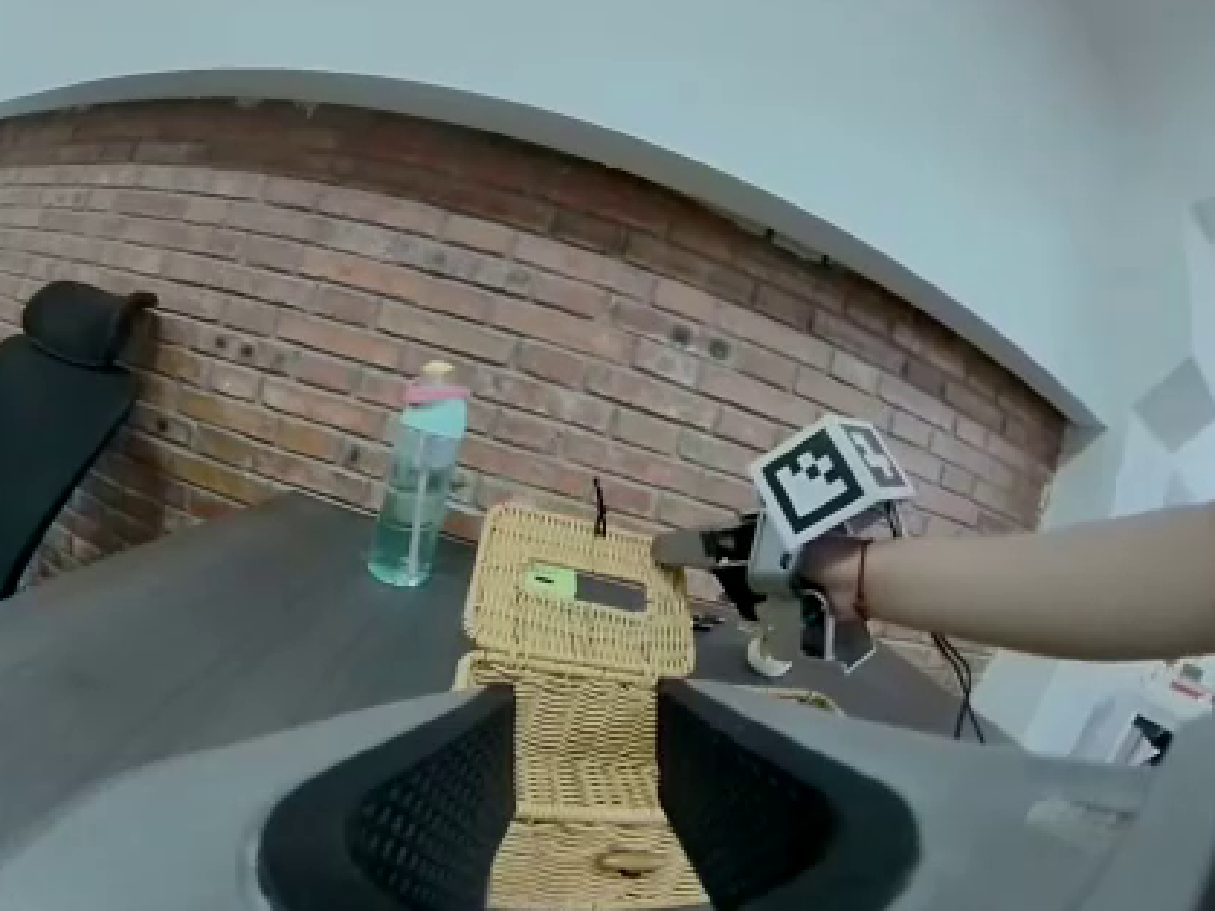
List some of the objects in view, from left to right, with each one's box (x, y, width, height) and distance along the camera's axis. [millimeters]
clear water bottle: [368, 360, 102, 226]; 484 mm
wicker basket: [455, 653, 250, 258]; 172 mm

